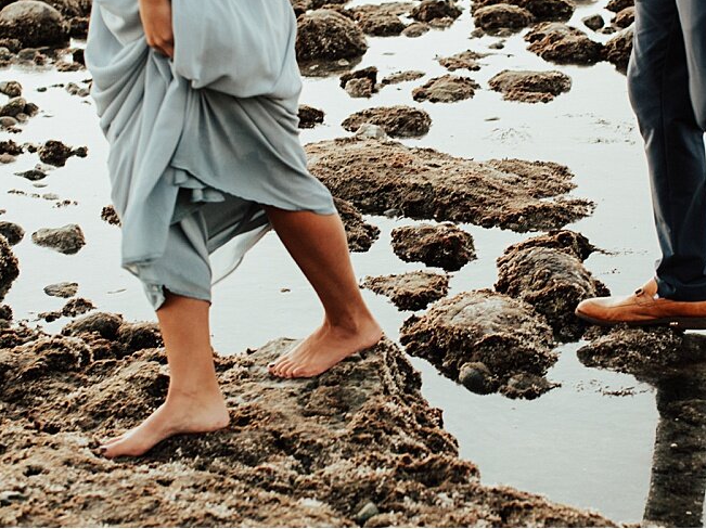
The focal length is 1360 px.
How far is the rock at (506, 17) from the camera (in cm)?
689.8
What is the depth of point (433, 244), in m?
4.242
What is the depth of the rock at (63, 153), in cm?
525.0
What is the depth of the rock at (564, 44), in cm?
633.2
